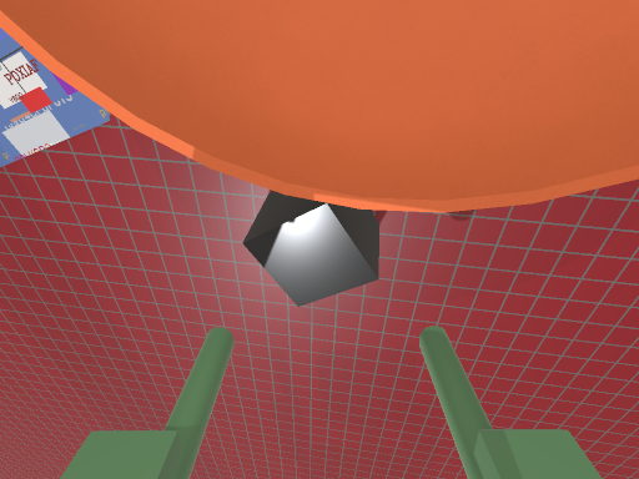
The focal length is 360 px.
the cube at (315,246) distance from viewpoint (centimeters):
11
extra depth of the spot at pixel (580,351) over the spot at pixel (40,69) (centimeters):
5
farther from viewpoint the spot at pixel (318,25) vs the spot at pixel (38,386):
spot at pixel (38,386)
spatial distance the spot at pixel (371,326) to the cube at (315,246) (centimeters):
9
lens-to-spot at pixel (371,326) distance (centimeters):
18
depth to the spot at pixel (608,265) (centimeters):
14
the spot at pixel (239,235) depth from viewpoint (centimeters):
16
